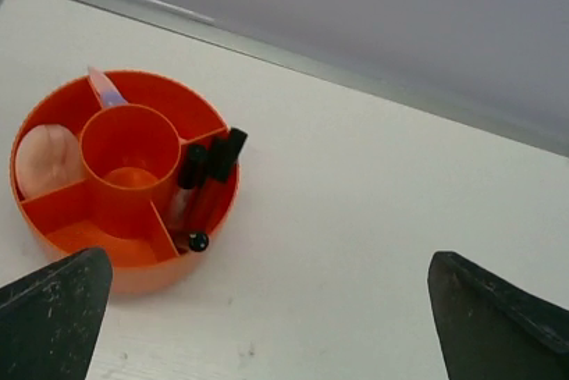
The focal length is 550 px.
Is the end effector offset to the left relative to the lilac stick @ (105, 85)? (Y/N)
N

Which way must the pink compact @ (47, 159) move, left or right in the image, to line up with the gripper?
right

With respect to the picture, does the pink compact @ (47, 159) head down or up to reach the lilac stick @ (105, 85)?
up

